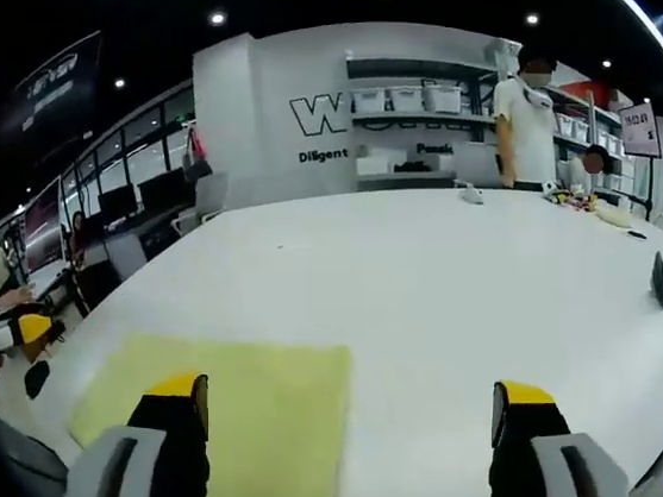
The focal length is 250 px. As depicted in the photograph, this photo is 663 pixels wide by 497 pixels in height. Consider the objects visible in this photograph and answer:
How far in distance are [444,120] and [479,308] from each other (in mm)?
2761

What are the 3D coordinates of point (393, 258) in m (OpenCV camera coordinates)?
(0.113, 0.018, 0.449)

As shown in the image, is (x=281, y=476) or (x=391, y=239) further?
(x=391, y=239)

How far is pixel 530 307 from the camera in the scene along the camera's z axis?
0.840 ft

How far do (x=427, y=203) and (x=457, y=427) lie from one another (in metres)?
0.76

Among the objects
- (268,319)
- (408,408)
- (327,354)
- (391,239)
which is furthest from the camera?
(391,239)

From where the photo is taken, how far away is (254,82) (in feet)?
7.06

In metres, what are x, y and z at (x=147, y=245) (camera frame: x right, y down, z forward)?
(-1.582, -0.059, 1.727)

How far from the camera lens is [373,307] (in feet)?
1.06

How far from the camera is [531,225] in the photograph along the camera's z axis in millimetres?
531

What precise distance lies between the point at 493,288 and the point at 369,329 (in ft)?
0.66

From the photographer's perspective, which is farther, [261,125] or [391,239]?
[261,125]

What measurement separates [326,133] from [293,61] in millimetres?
988

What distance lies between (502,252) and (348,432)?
1.429ft

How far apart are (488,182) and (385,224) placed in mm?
1800

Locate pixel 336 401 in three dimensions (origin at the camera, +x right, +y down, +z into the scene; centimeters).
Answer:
(0.3, 13.5, 19.3)

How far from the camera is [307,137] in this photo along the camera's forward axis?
2.52 meters

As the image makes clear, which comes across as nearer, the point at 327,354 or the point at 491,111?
the point at 327,354

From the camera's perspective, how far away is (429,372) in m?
0.21

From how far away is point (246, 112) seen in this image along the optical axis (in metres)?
2.19

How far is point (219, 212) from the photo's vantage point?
2.04 m

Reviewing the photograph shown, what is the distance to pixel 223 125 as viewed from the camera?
7.320 ft

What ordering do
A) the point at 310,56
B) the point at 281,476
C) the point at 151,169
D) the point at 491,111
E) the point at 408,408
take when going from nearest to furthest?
1. the point at 281,476
2. the point at 408,408
3. the point at 491,111
4. the point at 310,56
5. the point at 151,169
